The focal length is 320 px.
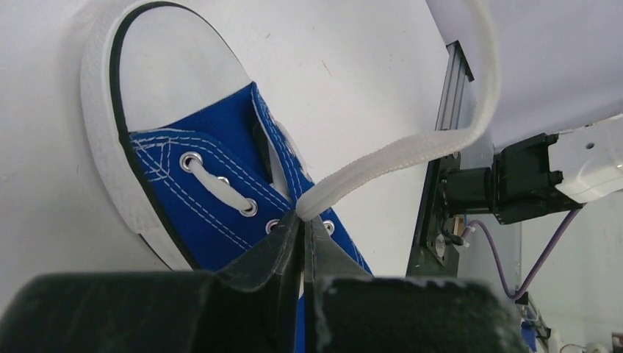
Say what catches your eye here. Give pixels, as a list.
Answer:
- white lace (411,155)

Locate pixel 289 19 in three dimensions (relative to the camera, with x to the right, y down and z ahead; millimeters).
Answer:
(-21, -127, 250)

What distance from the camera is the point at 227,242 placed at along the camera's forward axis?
0.150 metres

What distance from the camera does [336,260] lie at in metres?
0.086

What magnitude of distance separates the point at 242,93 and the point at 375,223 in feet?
0.663

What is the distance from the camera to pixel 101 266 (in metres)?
0.140

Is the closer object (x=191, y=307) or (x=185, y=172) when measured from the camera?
(x=191, y=307)

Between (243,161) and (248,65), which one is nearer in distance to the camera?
(243,161)

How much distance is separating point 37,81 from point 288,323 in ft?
0.461

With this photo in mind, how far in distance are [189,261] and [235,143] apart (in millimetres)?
59

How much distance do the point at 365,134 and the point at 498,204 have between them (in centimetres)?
18.6

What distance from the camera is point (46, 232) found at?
0.418 ft

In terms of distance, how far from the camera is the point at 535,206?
1.126 feet

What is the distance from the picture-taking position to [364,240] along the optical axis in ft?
0.977

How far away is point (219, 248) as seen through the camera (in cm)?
15.0

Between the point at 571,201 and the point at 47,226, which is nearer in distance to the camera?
the point at 47,226

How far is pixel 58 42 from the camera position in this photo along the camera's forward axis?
13.7 centimetres

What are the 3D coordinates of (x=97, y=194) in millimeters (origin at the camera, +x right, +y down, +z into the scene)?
(-98, 6, 142)
